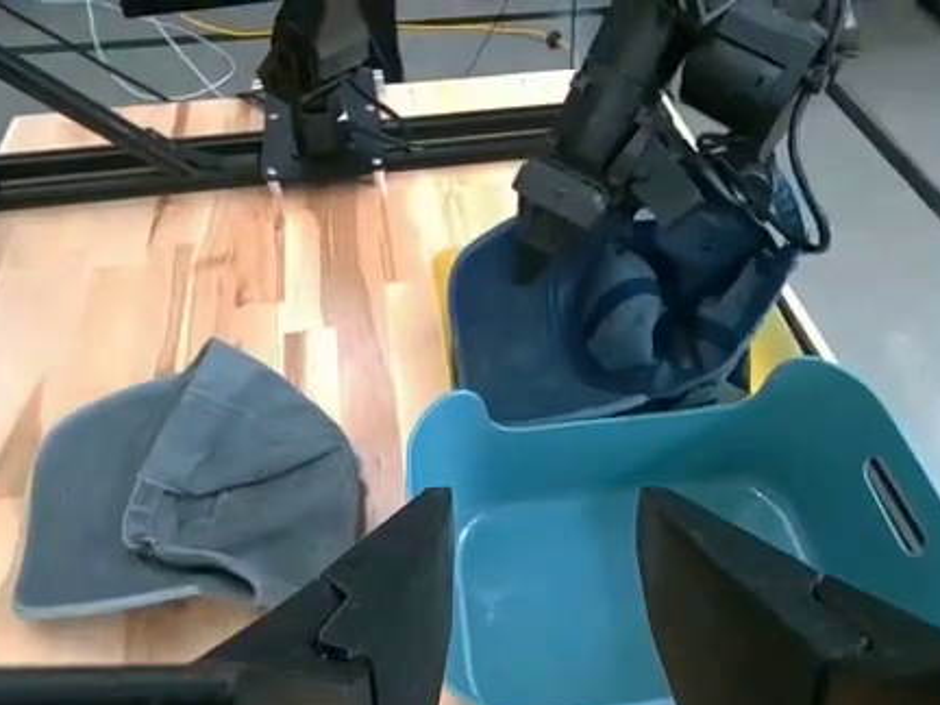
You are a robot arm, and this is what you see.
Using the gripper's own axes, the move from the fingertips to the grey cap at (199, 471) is 8.4 in left, 6.6 in down and 13.6 in forward.
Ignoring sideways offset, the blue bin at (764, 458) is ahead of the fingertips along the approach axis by 13.3 in.
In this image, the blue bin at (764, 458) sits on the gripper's right.
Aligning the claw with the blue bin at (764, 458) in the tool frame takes 7.0 in right and 6.1 in down.
